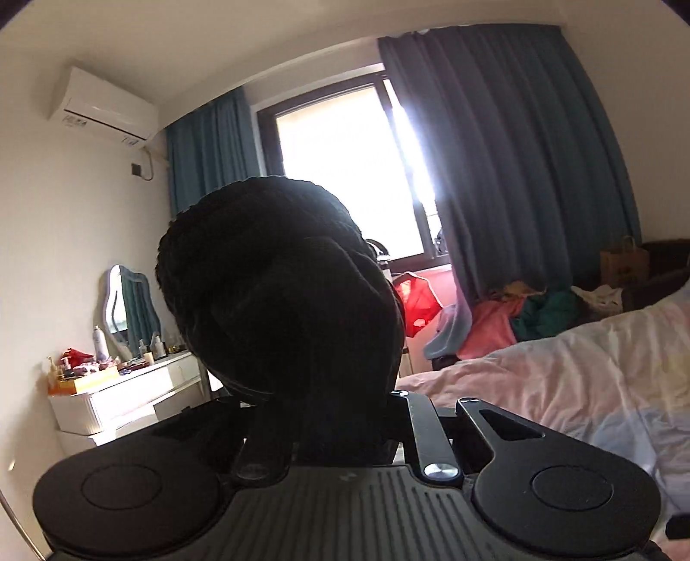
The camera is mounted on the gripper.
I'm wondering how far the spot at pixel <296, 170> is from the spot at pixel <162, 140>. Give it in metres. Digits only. 1.14
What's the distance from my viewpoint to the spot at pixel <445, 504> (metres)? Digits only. 0.05
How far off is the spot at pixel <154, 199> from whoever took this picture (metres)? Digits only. 1.87
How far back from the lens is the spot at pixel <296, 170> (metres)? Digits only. 2.04
